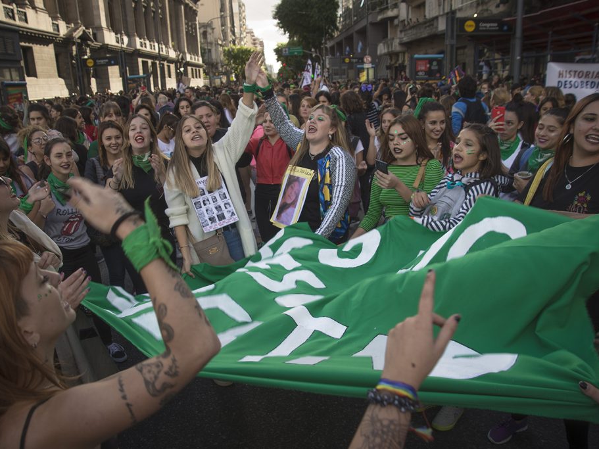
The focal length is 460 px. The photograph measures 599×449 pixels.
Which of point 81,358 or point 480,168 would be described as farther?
point 480,168

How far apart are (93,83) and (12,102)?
82.7 feet

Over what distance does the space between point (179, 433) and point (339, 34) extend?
72609 millimetres

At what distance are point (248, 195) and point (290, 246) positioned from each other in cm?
318

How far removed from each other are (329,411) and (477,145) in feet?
7.27

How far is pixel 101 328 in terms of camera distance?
3.98 meters

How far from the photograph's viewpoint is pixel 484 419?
3.11 meters

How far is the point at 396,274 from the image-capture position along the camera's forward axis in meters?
2.52

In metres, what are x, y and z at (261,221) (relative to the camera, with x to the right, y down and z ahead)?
(-0.42, -0.04, 5.17)

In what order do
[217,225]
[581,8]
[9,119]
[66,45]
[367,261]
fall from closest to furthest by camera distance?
1. [367,261]
2. [217,225]
3. [9,119]
4. [581,8]
5. [66,45]

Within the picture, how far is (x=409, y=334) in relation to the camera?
1213 mm

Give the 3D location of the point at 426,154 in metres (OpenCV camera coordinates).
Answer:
(1.11, -0.61, 4.07)

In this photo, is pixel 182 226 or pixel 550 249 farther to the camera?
pixel 182 226

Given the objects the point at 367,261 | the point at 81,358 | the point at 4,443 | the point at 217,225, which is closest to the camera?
the point at 4,443

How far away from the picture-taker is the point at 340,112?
520 centimetres

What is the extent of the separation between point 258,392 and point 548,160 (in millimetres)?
2704

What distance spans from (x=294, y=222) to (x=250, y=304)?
1261 mm

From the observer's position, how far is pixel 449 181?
3568mm

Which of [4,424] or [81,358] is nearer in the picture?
[4,424]

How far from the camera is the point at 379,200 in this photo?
4041mm

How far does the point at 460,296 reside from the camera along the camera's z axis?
212 centimetres

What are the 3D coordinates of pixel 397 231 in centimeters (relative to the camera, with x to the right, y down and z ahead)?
(72, 5, 340)

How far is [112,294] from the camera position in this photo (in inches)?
124
